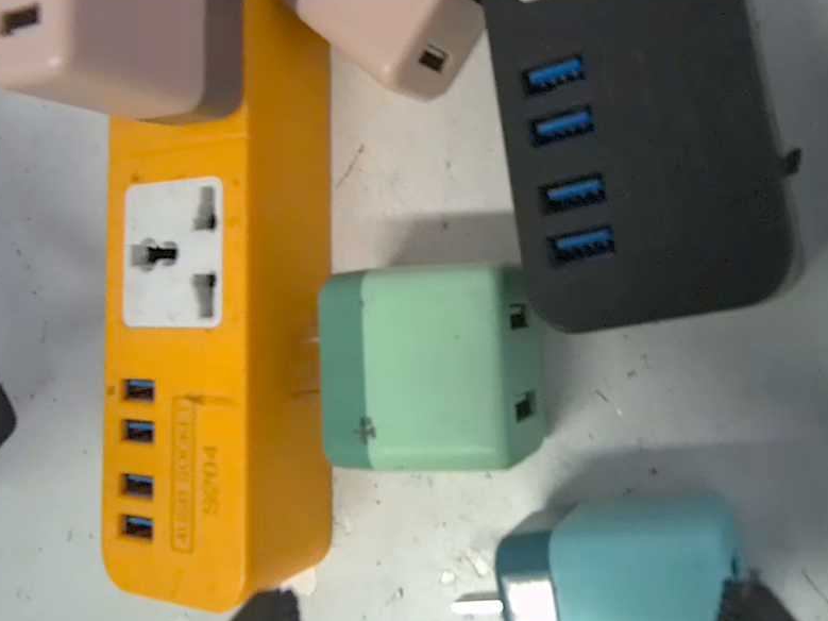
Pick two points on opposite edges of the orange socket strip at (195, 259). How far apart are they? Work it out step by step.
Real size ≈ 5.7 cm
Edge pixels: (108, 258), (330, 261)
Apparent size = √((330 − 108)² + (261 − 258)²) = 222 px
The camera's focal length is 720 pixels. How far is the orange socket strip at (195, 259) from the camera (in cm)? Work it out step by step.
Distance from the camera = focal length × real size / apparent size = 720 × 5.7 / 222 = 18.5 cm
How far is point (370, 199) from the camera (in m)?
0.19
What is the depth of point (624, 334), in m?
0.16
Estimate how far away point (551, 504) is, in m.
0.17
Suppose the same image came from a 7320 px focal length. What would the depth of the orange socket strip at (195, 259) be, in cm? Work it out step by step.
Distance from the camera = focal length × real size / apparent size = 7320 × 5.7 / 222 = 187.9 cm
